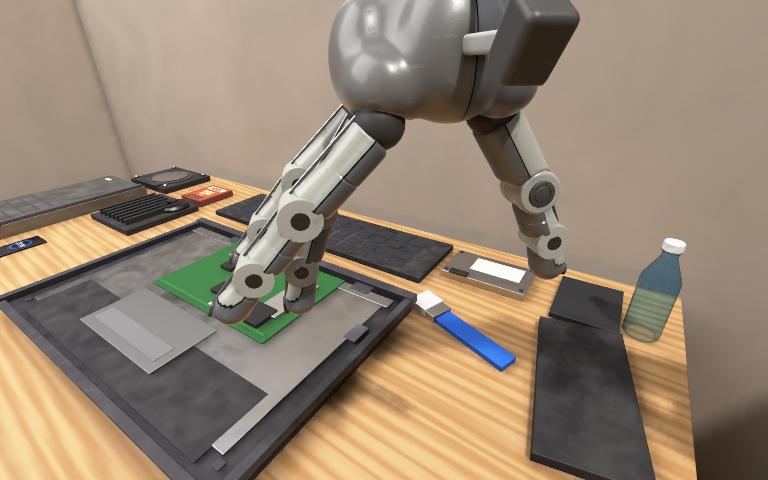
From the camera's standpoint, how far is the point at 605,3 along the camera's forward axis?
32.79 inches

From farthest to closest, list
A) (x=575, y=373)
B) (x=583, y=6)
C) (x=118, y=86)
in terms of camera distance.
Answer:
(x=118, y=86)
(x=583, y=6)
(x=575, y=373)

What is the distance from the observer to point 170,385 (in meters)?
0.644

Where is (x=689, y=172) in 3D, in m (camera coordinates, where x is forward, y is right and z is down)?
(0.867, 0.709, -0.157)

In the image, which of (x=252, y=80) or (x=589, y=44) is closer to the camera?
(x=589, y=44)

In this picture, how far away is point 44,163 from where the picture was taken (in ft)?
6.848

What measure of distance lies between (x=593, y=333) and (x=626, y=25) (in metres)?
0.679

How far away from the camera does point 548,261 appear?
265mm

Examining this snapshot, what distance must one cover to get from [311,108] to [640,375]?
1.281 metres

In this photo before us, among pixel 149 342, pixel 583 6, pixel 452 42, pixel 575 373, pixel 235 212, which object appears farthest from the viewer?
pixel 235 212

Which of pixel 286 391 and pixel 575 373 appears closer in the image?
pixel 286 391

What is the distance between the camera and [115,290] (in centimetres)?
90.1

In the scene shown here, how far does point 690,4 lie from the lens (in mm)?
761

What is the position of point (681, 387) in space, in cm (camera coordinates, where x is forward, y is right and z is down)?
(67.5, 53.7, 26.6)

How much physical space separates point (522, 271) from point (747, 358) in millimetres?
599

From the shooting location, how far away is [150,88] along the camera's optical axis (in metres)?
1.957

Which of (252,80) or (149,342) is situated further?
(252,80)

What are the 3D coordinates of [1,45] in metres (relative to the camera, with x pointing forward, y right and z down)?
(1.842, -1.886, -0.959)

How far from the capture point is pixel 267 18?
1.363 meters

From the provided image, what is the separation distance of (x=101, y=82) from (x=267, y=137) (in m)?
1.409

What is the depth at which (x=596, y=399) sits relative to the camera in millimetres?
629

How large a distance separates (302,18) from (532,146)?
1322mm

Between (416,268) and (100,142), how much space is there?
2.320 metres
